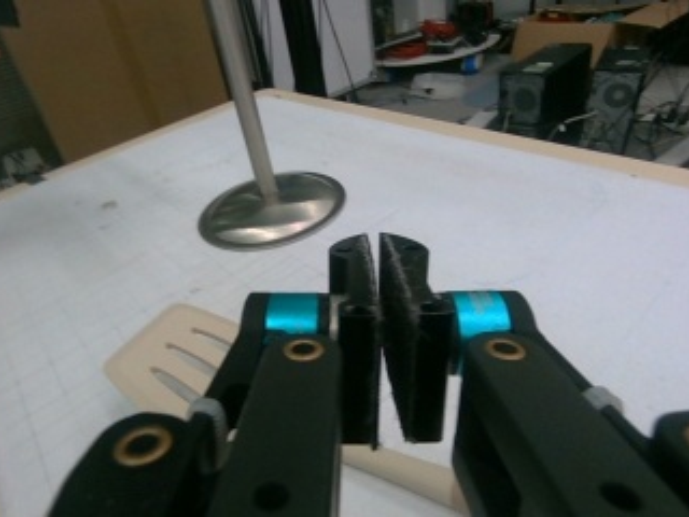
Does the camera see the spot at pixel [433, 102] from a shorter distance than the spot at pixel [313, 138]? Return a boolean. false
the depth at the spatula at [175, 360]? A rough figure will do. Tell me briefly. That's 258 millimetres.
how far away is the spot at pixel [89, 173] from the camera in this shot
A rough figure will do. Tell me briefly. The spot at pixel [89, 173] sits about 627 millimetres away.
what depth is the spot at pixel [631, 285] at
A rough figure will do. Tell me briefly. Somewhere near 306 millimetres.
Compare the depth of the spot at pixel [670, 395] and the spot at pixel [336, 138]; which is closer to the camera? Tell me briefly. the spot at pixel [670, 395]
